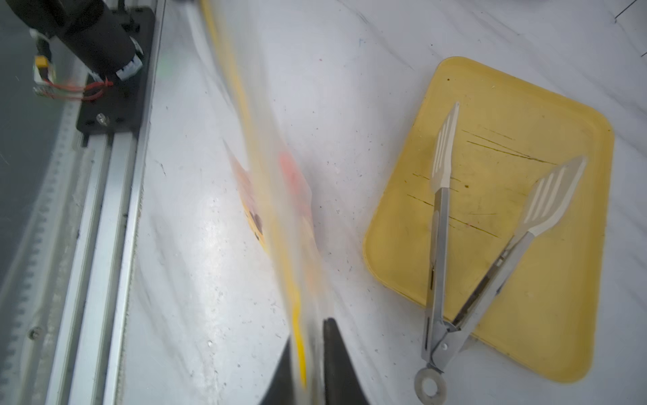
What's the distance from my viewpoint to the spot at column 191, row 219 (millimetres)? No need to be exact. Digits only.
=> 248
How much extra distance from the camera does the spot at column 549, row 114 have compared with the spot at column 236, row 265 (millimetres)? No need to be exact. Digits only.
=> 59
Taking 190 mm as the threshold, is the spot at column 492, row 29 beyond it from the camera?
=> Yep
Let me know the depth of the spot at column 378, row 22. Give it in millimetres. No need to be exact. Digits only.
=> 343
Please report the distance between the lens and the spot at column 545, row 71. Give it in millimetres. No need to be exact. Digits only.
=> 318
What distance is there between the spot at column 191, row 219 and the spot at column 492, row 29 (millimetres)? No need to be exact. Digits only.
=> 490
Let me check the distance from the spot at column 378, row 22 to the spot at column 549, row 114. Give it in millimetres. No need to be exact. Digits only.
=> 259
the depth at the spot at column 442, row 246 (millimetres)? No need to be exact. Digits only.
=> 206
